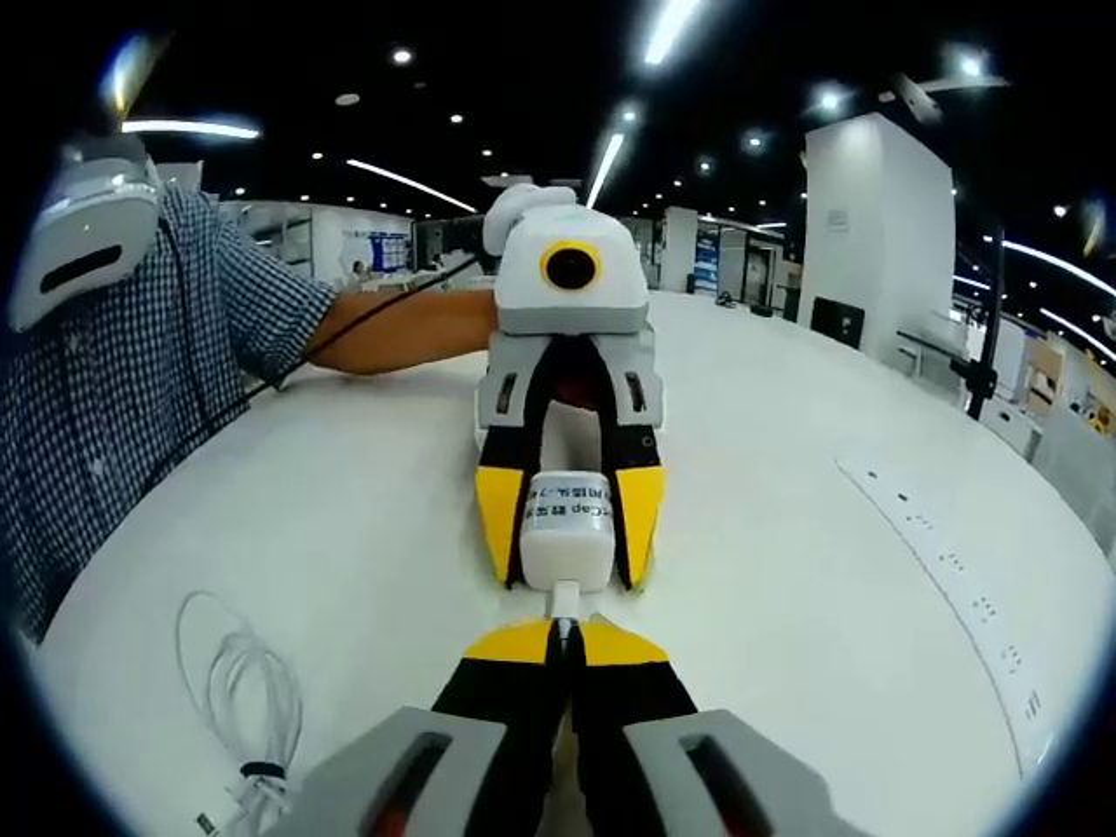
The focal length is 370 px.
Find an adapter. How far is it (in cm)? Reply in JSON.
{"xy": [565, 527], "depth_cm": 13.1}
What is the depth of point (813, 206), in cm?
198.1
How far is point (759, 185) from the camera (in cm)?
382.8
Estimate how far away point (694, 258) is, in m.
5.417
